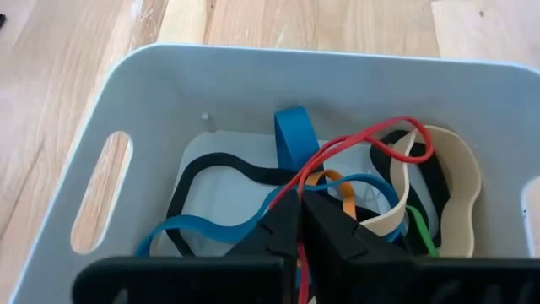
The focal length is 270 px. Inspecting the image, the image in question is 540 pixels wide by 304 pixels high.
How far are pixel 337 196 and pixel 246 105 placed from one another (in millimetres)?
75

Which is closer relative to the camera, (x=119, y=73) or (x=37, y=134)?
(x=119, y=73)

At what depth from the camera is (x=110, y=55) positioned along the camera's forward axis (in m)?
0.234

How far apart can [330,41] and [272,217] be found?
0.184m

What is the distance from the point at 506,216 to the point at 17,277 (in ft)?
0.915

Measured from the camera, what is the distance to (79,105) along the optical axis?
0.714 ft

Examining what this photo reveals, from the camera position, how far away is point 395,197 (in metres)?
0.135

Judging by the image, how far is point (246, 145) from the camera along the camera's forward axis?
18.8 centimetres

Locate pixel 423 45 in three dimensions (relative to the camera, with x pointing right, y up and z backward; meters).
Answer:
(0.119, 0.084, -0.211)

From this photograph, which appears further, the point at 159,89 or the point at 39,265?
the point at 159,89

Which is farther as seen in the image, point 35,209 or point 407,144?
point 35,209

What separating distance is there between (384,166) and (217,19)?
0.609 ft

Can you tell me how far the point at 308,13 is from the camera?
0.232 metres

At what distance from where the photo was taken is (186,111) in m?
0.176

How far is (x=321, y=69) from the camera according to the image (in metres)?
0.128

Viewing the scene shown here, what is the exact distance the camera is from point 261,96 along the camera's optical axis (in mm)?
153

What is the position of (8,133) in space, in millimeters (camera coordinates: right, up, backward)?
(-208, 15, -214)
